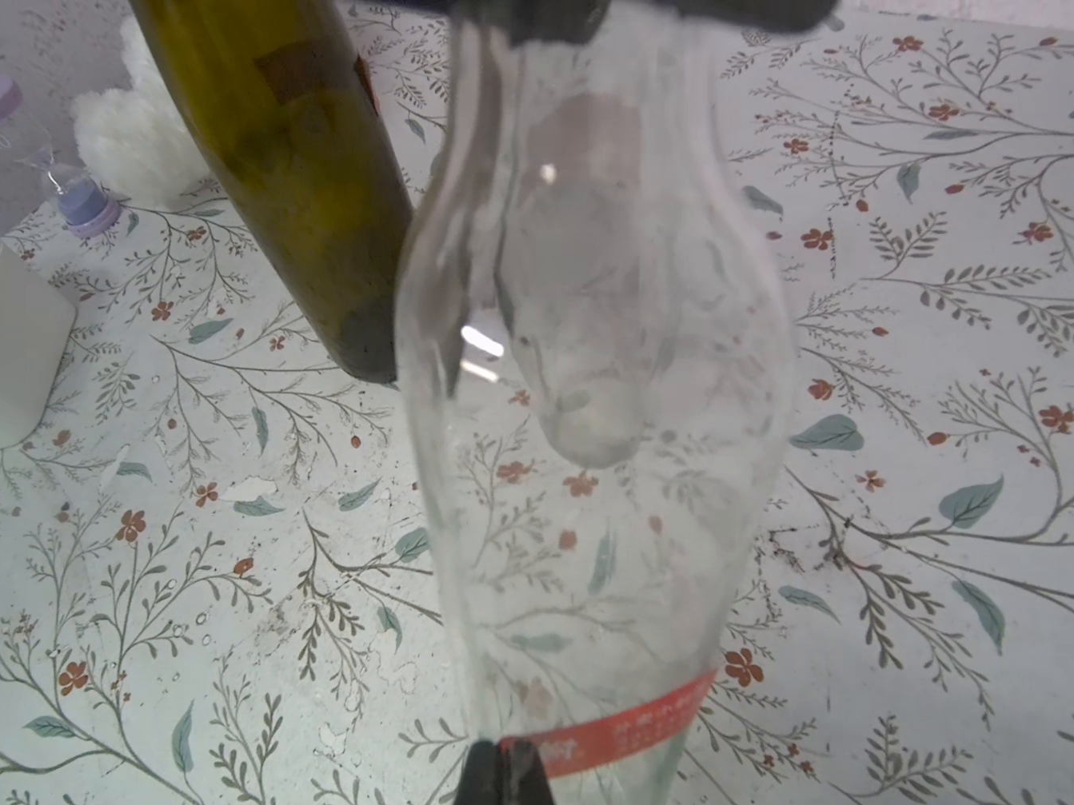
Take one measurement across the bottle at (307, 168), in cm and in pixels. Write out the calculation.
Actual size: about 7.1 cm
Edge pixels: (233, 205), (384, 130)
Size in the image = sqrt((384 - 233)^2 + (205 - 130)^2) = 169 px
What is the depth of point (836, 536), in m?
0.242
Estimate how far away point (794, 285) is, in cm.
30.8
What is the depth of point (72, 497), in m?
0.332
